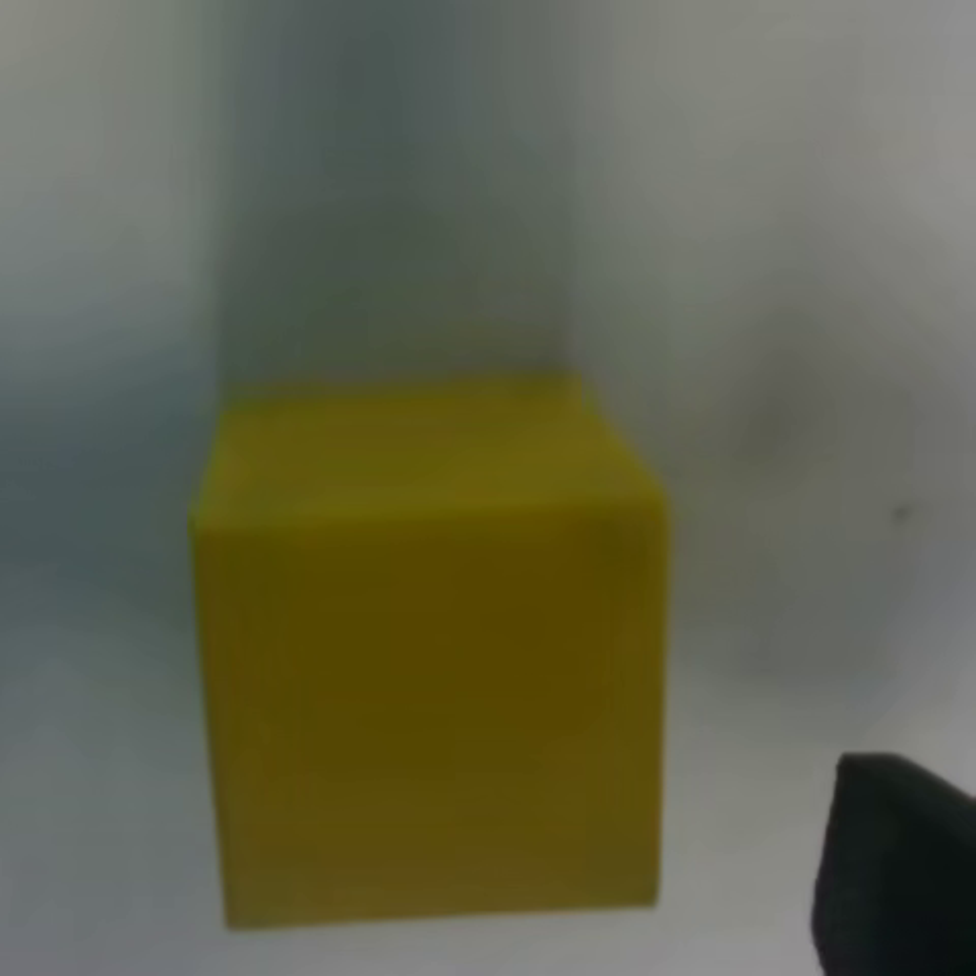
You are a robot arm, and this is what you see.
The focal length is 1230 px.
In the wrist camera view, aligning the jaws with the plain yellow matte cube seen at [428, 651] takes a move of 0.5 cm to the right and 2.2 cm up.
